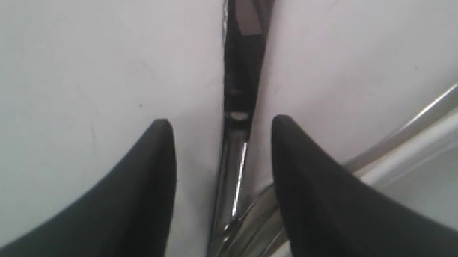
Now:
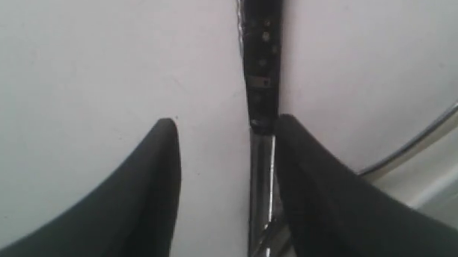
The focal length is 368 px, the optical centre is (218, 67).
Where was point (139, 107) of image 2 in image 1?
[98, 92]
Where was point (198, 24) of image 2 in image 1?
[176, 2]
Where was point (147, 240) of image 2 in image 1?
on the gripper
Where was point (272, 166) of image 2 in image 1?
[240, 162]
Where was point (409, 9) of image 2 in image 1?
[395, 10]
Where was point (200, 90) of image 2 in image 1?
[172, 76]
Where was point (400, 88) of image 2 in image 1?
[375, 88]
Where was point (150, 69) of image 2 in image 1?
[115, 49]
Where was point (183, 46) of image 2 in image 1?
[157, 26]
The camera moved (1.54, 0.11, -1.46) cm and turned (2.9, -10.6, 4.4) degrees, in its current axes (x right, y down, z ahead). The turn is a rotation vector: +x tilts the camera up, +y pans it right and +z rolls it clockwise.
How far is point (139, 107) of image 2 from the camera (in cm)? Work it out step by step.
Match in image 1: (98, 92)
Lens distortion: small
Without the rotation = (98, 92) rotated by (-2.9, 10.6, -4.4) degrees = (172, 116)
Shift in x = 172 - 139 = 33 px
Pixels from centre = 172 - 218 = -46 px
Depth = (focal length * move right - pixels from centre * move ahead) / shift = (368 * 1.54 - (-46) * (-1.46)) / 33 = (566.72 - 67.16) / 33 = 499.56 / 33 = 15.1 cm
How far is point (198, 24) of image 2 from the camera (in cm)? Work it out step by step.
Match in image 1: (176, 2)
Lens distortion: small
Without the rotation = (176, 2) rotated by (-2.9, 10.6, -4.4) degrees = (240, 22)
Shift in x = 240 - 198 = 42 px
Pixels from centre = 240 - 218 = 22 px
Depth = (focal length * move right - pixels from centre * move ahead) / shift = (368 * 1.54 - 22 * (-1.46)) / 42 = (566.72 - (-32.12)) / 42 = 598.84 / 42 = 14.3 cm
